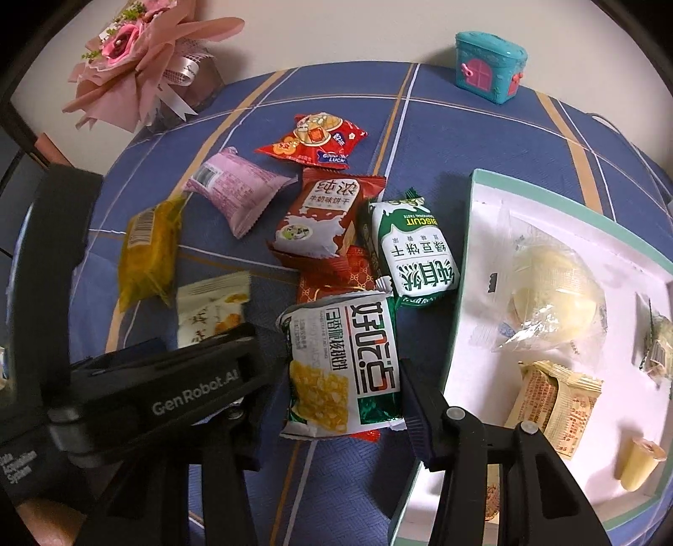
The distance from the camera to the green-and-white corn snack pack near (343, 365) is 10.7 cm.
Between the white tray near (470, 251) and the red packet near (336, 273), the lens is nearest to the white tray.
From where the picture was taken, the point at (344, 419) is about 10.2 cm away.
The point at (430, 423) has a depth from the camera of 7.3 cm.
